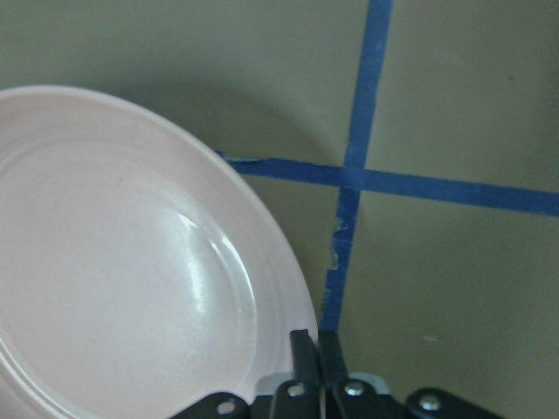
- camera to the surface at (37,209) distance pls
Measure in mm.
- The estimated depth of the surface at (37,209) from the camera is 193 millimetres.
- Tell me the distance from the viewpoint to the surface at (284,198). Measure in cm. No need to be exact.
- The range from the camera to the surface at (284,198) is 21 centimetres.
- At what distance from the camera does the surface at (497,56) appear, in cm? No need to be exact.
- From the lens, the surface at (497,56) is about 18 centimetres away.
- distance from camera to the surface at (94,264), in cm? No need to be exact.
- The z-distance from the camera to the surface at (94,264) is 20 centimetres.
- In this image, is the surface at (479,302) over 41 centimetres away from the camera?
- No.
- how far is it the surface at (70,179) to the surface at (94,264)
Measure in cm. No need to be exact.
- The direct distance between the surface at (70,179) and the surface at (94,264) works out to 4 centimetres.
